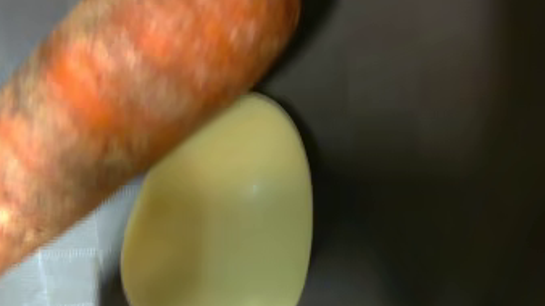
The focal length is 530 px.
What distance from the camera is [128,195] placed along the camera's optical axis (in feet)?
0.328

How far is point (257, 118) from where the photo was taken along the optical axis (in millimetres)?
93

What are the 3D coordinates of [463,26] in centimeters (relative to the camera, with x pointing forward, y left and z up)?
(9.5, -3.3, 2.2)

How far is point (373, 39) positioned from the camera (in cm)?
9.5

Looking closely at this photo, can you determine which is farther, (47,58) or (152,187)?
(152,187)

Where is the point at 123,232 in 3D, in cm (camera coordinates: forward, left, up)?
(10.1, 3.0, -1.6)

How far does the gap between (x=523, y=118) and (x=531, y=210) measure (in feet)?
0.058

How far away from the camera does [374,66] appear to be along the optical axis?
0.096m

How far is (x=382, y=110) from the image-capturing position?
0.319 feet

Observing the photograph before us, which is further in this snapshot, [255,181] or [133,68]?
[255,181]

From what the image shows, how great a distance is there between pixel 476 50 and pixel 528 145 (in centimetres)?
2.0

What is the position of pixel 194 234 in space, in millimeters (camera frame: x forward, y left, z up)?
(94, 14, -15)

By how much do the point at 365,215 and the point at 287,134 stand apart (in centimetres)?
2.2

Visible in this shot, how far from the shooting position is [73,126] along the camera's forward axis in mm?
73

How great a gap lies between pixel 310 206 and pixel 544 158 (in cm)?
4.4

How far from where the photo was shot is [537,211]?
0.330ft

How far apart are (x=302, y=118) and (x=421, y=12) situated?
2.8 centimetres

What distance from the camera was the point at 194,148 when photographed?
0.302 ft

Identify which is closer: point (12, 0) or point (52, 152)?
point (52, 152)

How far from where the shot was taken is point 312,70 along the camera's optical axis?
0.316ft

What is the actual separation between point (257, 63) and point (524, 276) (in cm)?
6.9
